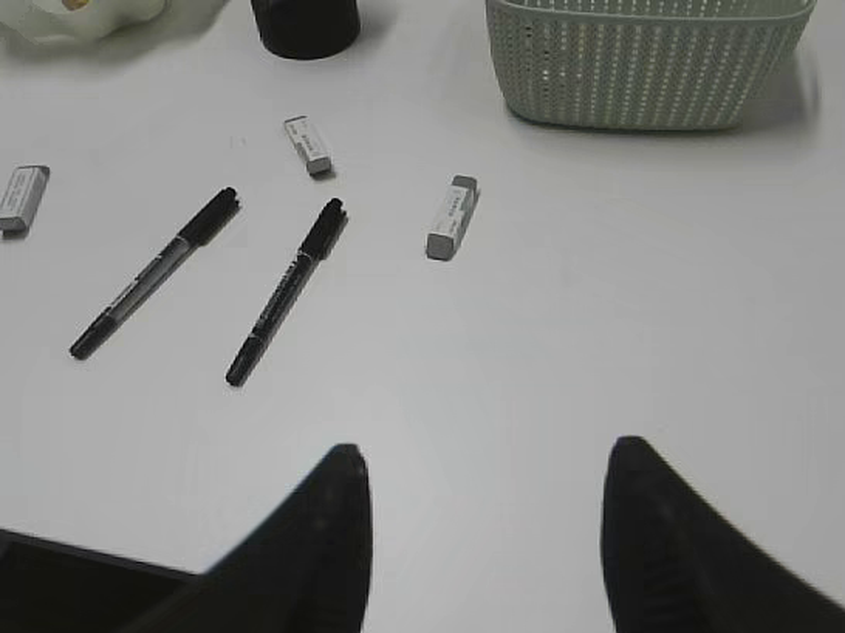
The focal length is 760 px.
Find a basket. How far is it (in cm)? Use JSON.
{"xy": [650, 62], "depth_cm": 47.2}
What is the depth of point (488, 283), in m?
0.45
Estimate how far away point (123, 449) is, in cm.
38.1
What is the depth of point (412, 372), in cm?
40.8
